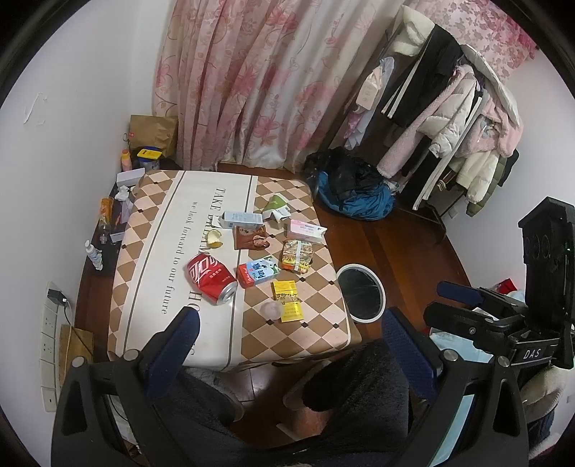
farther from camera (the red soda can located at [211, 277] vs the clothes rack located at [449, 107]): The clothes rack.
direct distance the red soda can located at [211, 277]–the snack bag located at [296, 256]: 22 centimeters.
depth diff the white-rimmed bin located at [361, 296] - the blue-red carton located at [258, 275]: 43 centimeters.
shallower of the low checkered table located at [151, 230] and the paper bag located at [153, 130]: The low checkered table.
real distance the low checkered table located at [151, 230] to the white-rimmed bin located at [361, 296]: 84 centimeters.
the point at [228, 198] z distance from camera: 62 centimeters.
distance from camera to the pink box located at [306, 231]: 60 centimeters.
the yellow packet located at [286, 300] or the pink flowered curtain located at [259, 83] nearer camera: The yellow packet.
